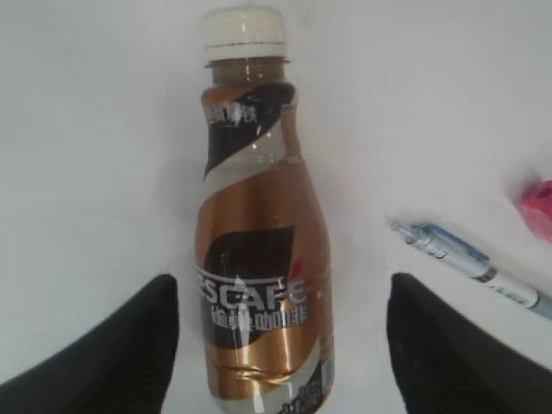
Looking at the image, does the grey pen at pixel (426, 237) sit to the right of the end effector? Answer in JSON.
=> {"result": true}
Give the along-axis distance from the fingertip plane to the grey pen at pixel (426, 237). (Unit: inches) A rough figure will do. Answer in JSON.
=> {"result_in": 4}
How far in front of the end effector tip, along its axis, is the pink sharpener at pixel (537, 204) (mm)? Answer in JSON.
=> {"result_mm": 94}
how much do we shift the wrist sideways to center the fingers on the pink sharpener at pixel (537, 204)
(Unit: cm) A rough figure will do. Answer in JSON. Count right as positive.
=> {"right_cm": 13}
